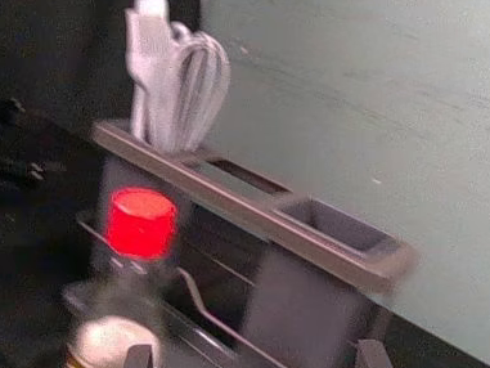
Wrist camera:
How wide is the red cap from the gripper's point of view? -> 3.1cm
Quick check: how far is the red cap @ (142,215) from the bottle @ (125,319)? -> 4.9cm
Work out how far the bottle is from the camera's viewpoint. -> 23.1cm
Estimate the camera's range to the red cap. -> 22.6cm
